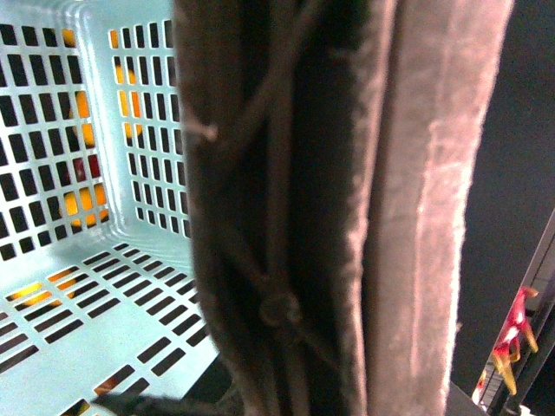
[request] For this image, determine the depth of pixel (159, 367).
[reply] 0.220 metres.
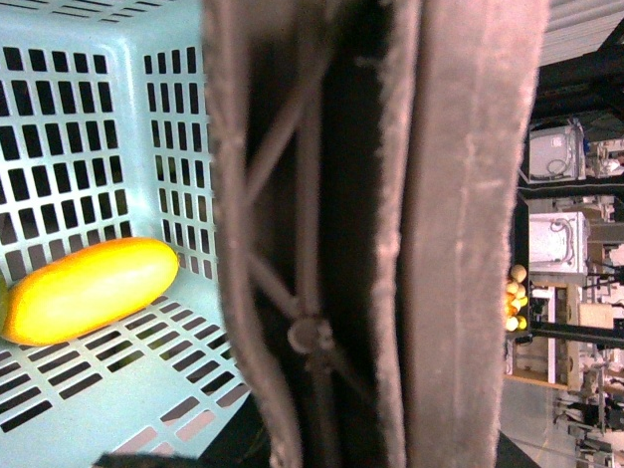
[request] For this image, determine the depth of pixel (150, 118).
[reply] 0.307 metres.
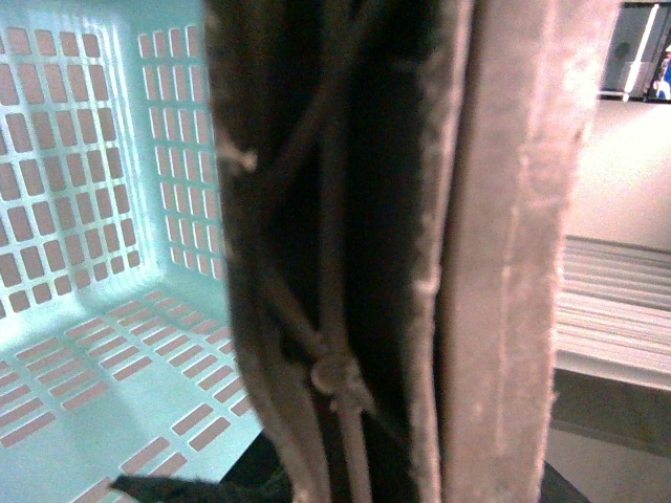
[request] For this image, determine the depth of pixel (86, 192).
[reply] 0.291 metres.
